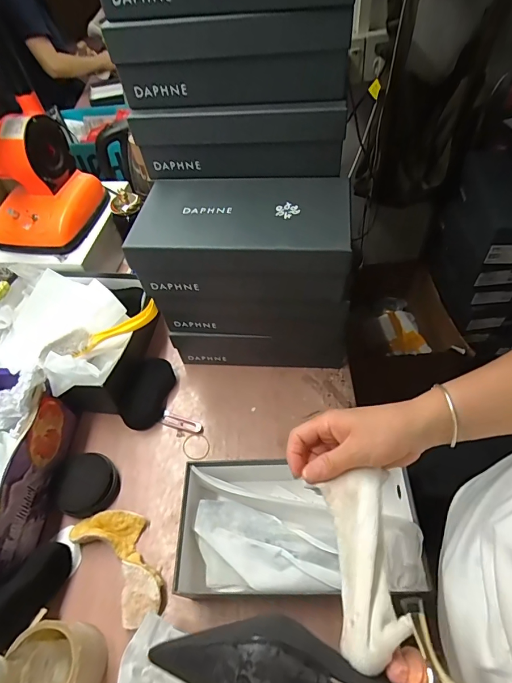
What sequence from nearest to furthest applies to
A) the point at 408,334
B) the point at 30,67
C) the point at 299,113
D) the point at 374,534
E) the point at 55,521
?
the point at 374,534 → the point at 299,113 → the point at 55,521 → the point at 408,334 → the point at 30,67

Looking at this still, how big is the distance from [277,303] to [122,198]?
0.478 m

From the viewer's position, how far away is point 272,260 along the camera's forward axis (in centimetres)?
49.8

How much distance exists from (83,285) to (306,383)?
1.599 ft

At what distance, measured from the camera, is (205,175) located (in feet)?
1.958

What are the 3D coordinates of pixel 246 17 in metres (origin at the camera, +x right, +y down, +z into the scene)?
(-0.010, -0.362, 0.439)

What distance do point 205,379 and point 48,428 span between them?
26.6 centimetres

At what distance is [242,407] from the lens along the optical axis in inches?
27.00

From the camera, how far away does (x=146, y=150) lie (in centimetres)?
57.2

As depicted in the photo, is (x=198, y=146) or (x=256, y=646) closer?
(x=256, y=646)

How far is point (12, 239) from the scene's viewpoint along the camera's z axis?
2.532ft

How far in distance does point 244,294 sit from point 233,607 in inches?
16.41

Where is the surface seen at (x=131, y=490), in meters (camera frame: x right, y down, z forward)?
(-0.198, 0.237, 0.625)

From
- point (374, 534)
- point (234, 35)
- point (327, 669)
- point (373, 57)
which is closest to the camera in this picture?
point (327, 669)

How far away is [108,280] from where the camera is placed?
770 mm

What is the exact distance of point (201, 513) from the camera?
529mm

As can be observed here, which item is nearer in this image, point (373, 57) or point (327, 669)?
point (327, 669)

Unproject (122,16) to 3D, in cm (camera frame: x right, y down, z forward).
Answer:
(-15.7, -38.1, 46.0)

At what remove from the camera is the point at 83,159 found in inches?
40.37

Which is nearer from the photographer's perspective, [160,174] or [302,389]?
[160,174]

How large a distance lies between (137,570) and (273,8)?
711 mm

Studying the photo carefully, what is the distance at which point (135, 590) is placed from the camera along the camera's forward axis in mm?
518

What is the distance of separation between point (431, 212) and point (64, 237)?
92.1 cm
